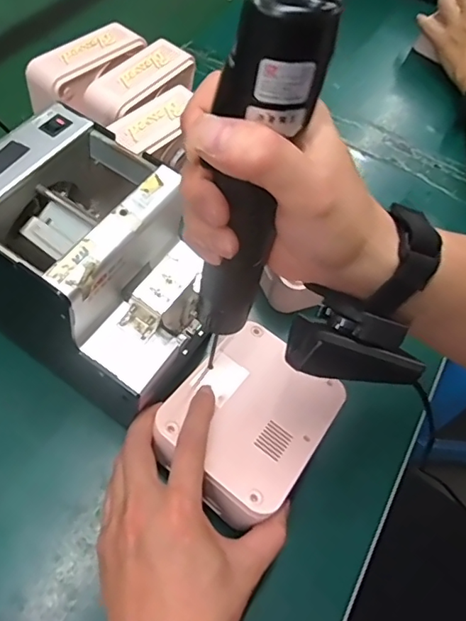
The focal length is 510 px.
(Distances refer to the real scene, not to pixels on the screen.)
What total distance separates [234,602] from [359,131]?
20.88 inches

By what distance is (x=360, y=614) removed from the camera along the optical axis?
18.28 inches

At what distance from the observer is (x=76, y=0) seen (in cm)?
71.6

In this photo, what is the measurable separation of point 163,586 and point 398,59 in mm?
754

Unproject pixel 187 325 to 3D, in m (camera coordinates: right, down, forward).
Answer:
(-0.035, 0.010, 0.367)

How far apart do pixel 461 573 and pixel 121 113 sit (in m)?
0.507

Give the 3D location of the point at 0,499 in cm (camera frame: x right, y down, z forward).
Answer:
(-18.6, 14.9, 39.2)

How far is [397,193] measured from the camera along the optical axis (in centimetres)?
59.0

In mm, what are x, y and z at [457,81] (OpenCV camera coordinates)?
(289, -303, 691)

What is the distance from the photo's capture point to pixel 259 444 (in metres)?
0.357

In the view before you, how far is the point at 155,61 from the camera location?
1.569ft

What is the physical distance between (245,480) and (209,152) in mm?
219

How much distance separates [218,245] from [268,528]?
192 mm

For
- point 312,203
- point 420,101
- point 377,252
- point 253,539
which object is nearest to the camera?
point 312,203

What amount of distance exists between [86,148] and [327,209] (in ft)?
0.716

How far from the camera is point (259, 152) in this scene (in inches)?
7.89

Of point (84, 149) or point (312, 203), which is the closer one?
point (312, 203)

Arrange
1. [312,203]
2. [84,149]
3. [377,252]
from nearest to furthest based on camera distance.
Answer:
[312,203] < [377,252] < [84,149]

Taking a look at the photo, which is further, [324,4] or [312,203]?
[312,203]

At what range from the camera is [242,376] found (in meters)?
0.384

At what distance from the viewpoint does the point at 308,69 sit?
7.59 inches

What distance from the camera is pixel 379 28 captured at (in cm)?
80.4

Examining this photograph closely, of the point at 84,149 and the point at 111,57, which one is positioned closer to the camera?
the point at 84,149
